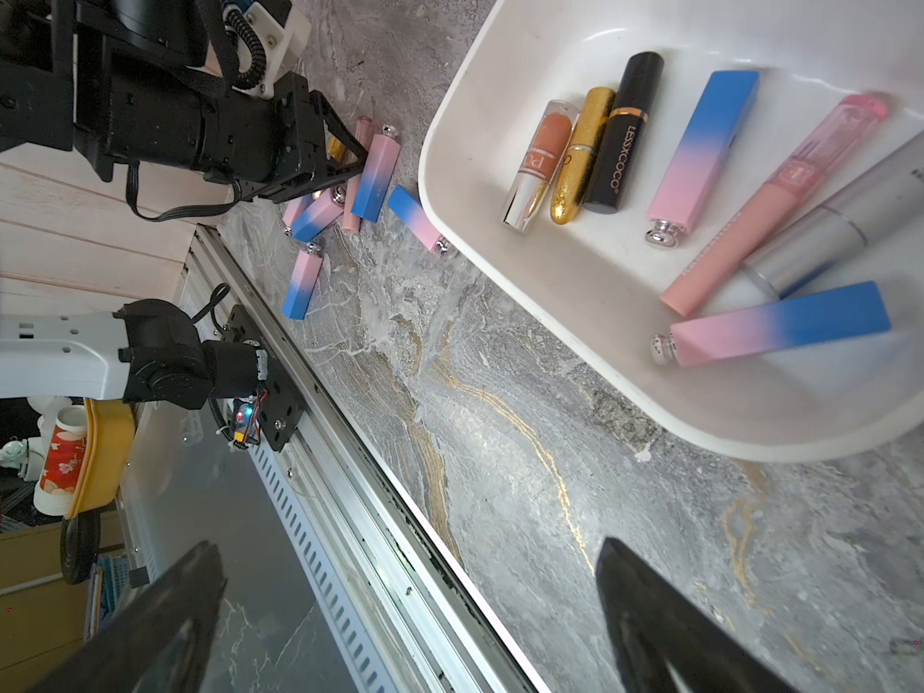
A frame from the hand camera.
Based on this wrist cam shot, is the pink-and-blue lipstick seen at (724, 104) left of where the TCP is now?

Nope.

tcp to the pink-and-blue lipstick seen at (724, 104) along the approach axis, how far

0.159 meters.

